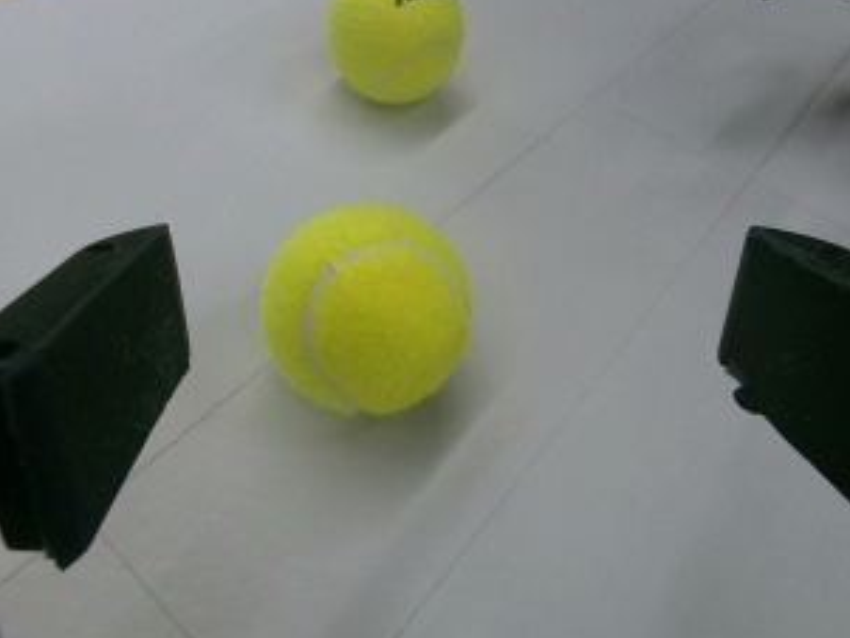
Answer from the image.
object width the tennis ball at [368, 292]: 6.2 cm
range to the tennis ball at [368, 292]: 16.7 cm
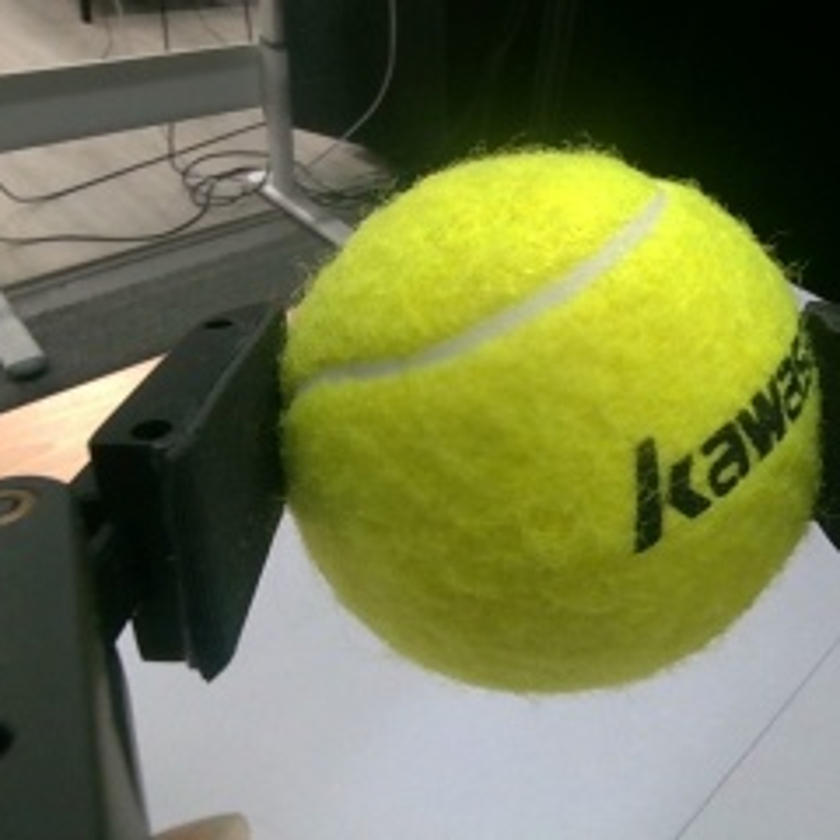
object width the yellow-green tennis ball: 5.4 cm
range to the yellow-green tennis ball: 6.2 cm
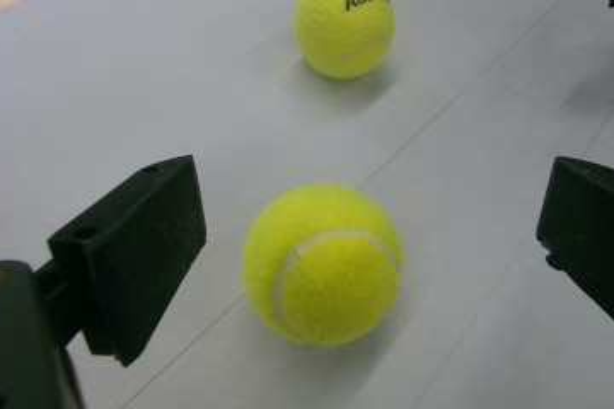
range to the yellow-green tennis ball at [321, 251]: 12.9 cm
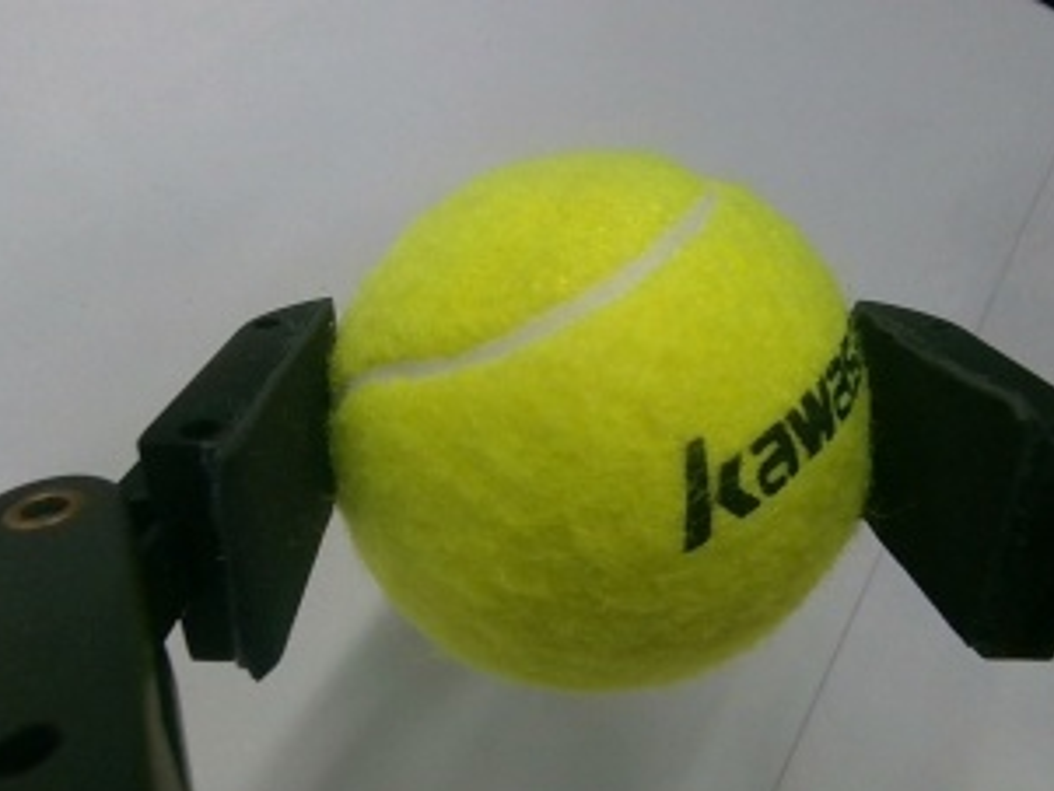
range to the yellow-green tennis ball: 6.2 cm
